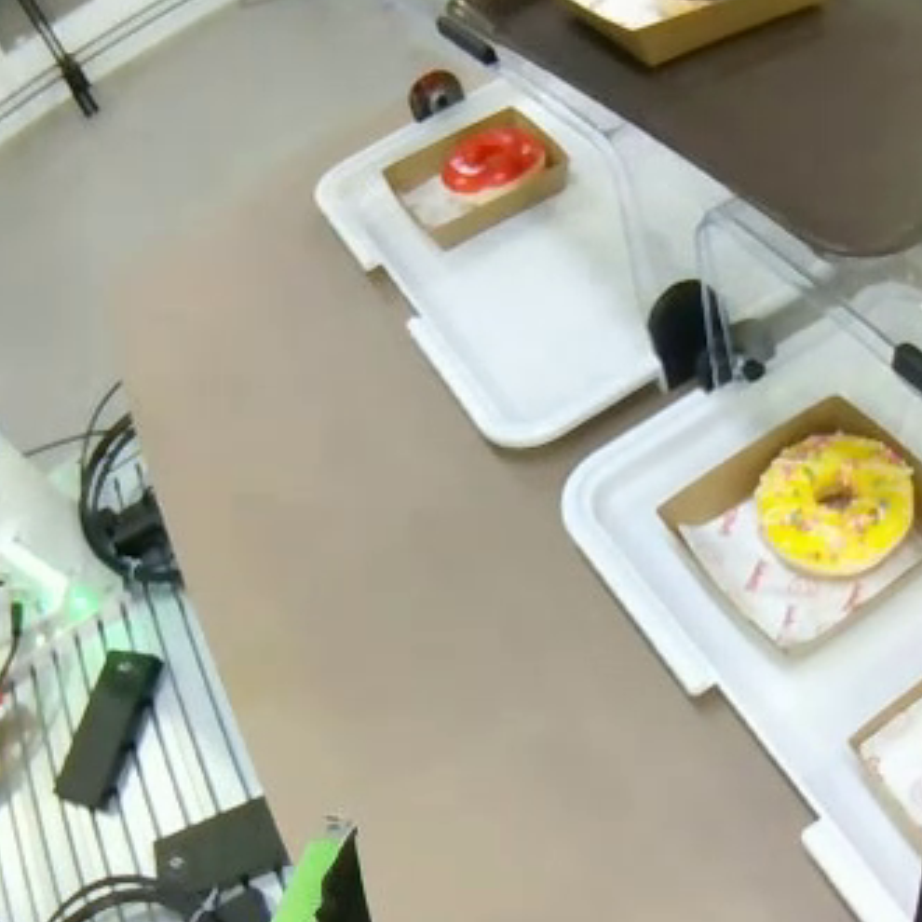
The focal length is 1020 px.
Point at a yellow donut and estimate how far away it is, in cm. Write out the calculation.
Pixel: (833, 498)
Edges: (755, 504), (912, 504)
Size in the image = 912 - 755 = 157 px
Physical size ~ 9.3 cm
Depth = focal length * physical size / size in the image = 1020 * 9.3 / 157 = 60.4 cm
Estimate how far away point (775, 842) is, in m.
0.521
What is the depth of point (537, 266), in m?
0.796
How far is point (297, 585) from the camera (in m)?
0.687
